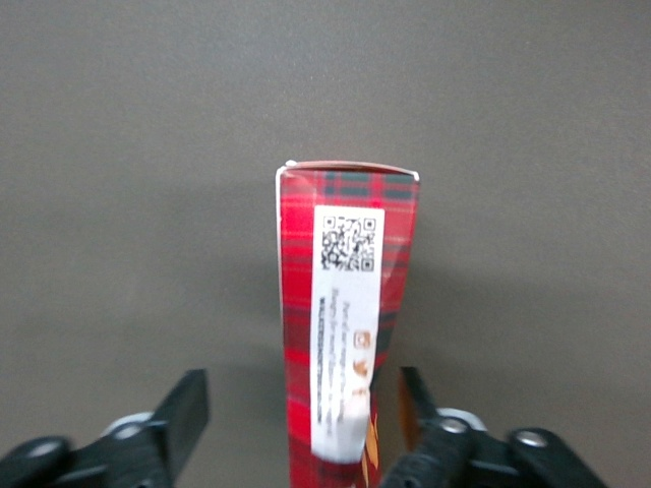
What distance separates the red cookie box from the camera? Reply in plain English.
It's 0.111 m away.

